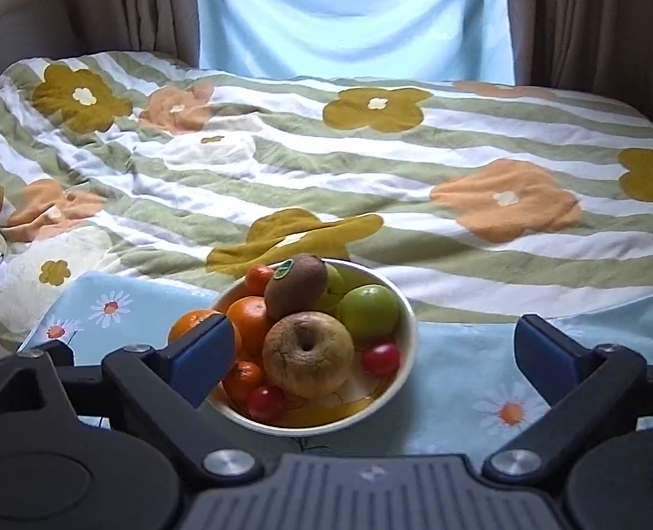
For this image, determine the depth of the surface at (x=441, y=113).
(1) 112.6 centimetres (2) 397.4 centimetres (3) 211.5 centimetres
1
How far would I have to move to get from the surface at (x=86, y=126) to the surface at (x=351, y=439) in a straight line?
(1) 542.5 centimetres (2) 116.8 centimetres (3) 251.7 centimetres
2
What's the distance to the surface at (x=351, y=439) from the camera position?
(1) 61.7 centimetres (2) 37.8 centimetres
2
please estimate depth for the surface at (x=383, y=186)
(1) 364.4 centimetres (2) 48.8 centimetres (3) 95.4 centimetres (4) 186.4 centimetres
3
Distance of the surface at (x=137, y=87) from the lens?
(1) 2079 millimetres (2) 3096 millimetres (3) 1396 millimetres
3
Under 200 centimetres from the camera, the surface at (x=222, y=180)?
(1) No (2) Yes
2
